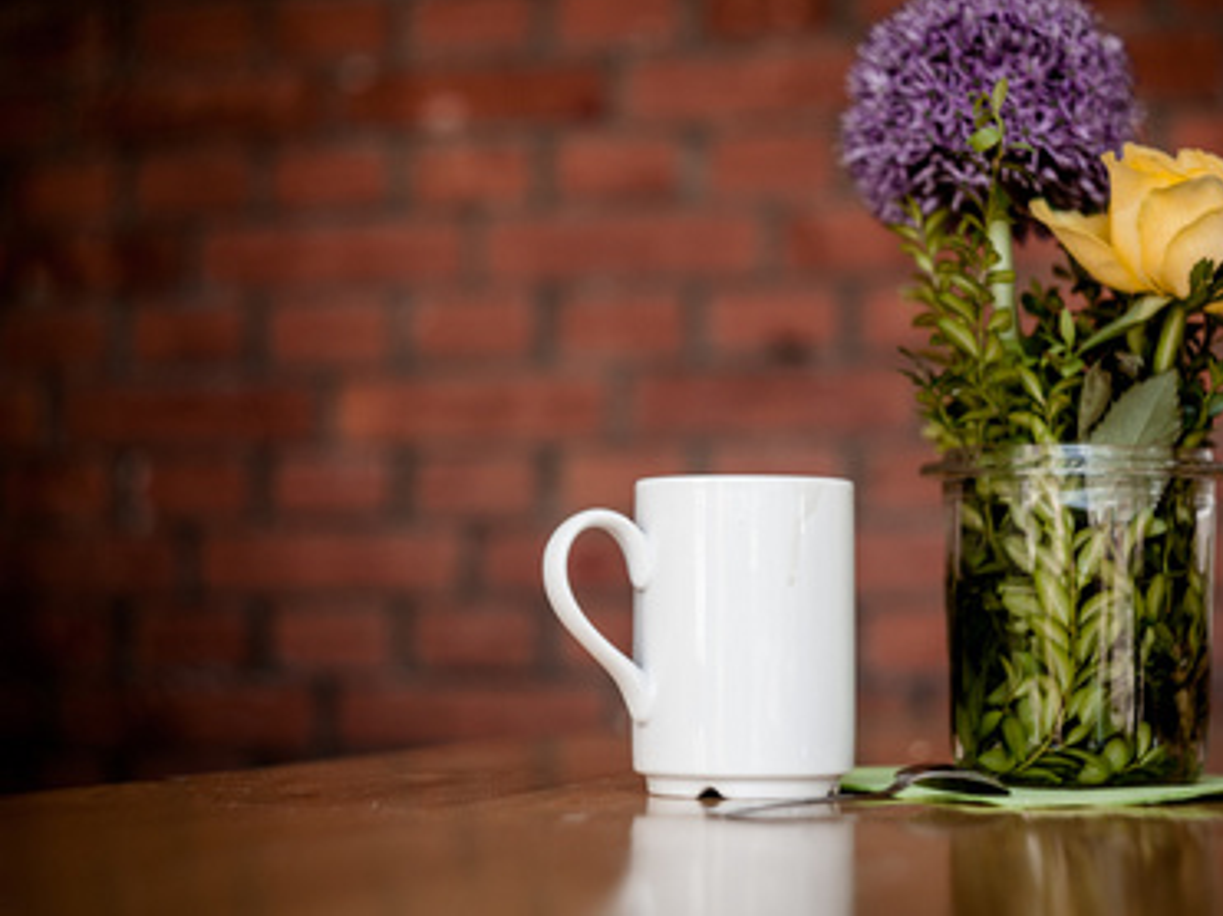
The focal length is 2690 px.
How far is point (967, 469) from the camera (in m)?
0.856
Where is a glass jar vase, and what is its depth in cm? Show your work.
Position in the image: (1079, 611)
Endpoints: (1079, 446), (1082, 785)
Size in the image = √((1082 − 1079)² + (785 − 446)²) = 339 px
Actual size ≈ 10.6 cm
Distance from the camera = focal length × actual size ÷ size in the image = 2690 × 10.6 ÷ 339 = 84.1 cm
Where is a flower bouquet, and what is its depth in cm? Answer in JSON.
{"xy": [1066, 367], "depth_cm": 84.9}
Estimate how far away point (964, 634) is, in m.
0.857
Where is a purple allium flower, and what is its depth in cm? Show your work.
Position in the image: (967, 67)
Endpoints: (845, 120), (1129, 74)
Size in the image = √((1129 − 845)² + (120 − 74)²) = 288 px
Actual size ≈ 9.4 cm
Distance from the camera = focal length × actual size ÷ size in the image = 2690 × 9.4 ÷ 288 = 87.8 cm
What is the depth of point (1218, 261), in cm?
83.4
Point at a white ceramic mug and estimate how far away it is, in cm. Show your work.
Position in the image: (730, 630)
Endpoints: (700, 479), (763, 795)
Size in the image = √((763 − 700)² + (795 − 479)²) = 322 px
Actual size ≈ 10.0 cm
Distance from the camera = focal length × actual size ÷ size in the image = 2690 × 10.0 ÷ 322 = 83.5 cm
